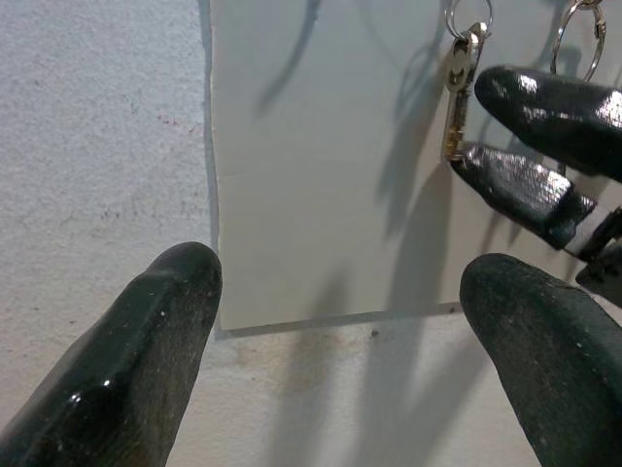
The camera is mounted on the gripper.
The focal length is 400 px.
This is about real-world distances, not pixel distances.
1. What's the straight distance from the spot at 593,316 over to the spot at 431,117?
Somewhere around 5.6 in.
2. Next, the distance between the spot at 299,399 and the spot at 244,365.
About 1.8 in.
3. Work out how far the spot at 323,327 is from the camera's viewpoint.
About 8.8 in from the camera.
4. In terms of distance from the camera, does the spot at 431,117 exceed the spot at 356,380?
nope
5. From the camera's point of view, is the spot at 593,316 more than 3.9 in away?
nope
